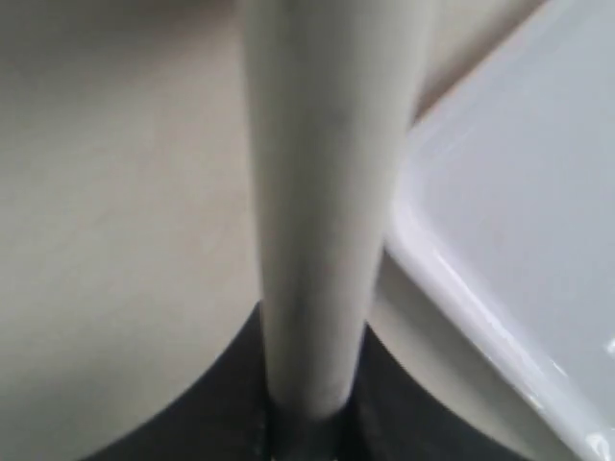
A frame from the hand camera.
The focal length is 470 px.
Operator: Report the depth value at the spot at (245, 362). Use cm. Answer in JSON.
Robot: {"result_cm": 8.5}
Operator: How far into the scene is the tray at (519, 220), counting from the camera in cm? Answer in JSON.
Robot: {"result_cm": 18.1}
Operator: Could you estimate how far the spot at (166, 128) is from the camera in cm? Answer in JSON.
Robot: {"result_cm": 15.2}
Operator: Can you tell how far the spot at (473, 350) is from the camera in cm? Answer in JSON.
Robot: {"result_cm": 19.0}
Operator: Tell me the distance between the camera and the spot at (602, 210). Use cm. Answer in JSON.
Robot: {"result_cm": 18.7}
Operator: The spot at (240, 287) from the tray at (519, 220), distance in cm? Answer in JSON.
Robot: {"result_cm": 10.7}
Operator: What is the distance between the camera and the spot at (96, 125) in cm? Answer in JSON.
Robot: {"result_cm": 14.8}
